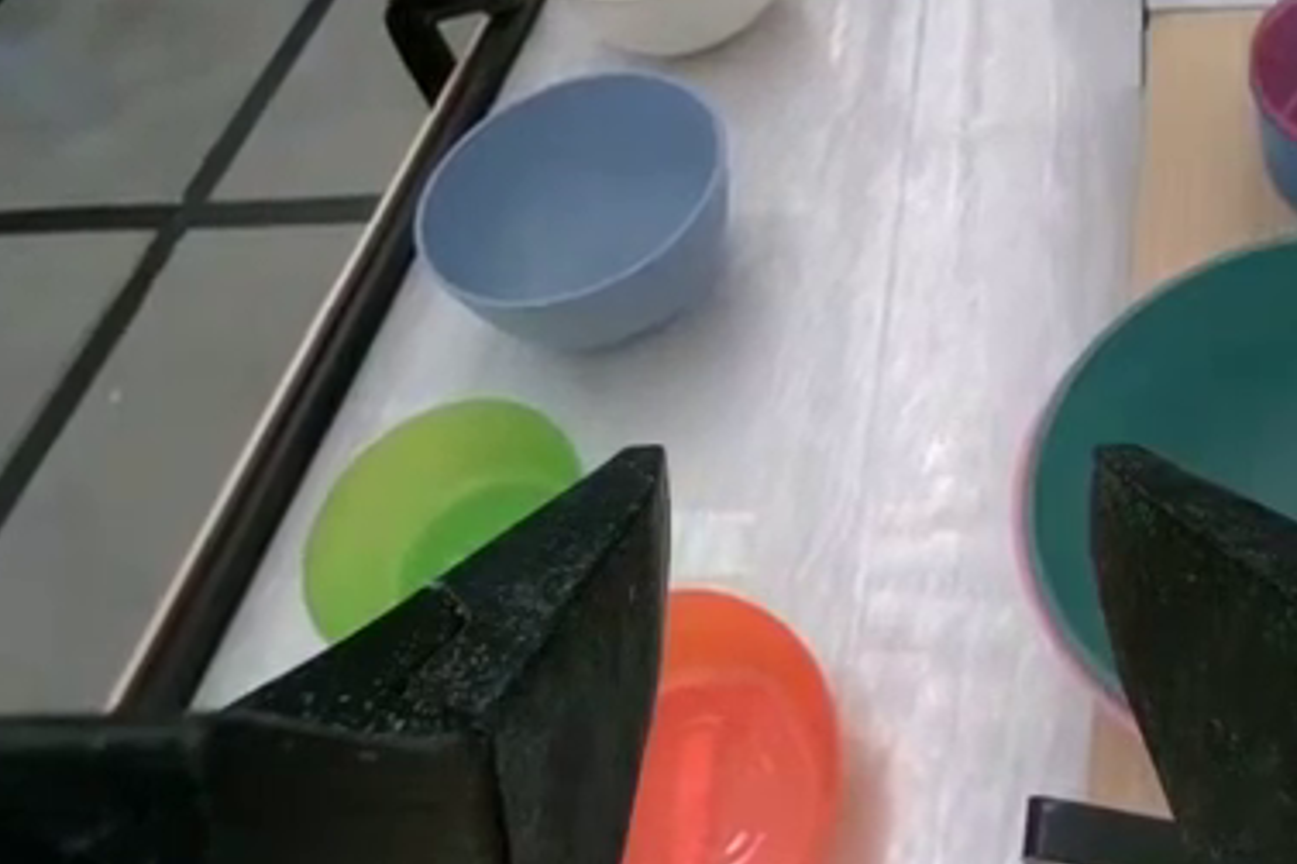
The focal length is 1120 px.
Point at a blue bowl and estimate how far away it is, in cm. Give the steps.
Pixel: (572, 222)
Endpoints: (445, 285), (725, 145)
Size in the image = √((725 − 445)² + (285 − 145)²) = 313 px
True size ≈ 14.1 cm
Depth = focal length × true size / size in the image = 1120 × 14.1 / 313 = 50.5 cm
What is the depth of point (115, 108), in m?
2.068
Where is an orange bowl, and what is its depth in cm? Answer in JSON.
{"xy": [734, 820], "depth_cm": 36.7}
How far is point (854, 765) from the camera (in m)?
0.378
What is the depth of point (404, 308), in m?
0.565
